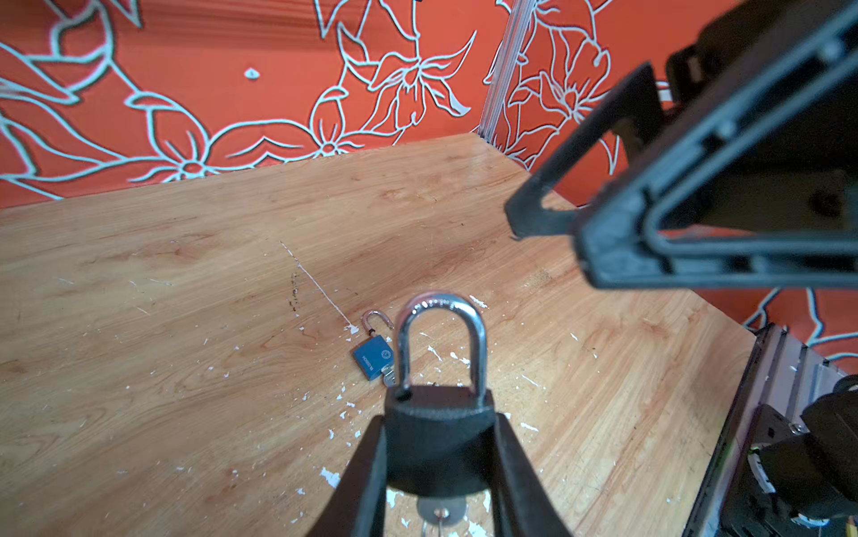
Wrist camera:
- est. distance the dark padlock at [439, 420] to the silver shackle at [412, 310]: 2.9 centimetres.
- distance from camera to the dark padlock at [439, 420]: 8.3 centimetres.
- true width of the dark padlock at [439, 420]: 3.2 centimetres.
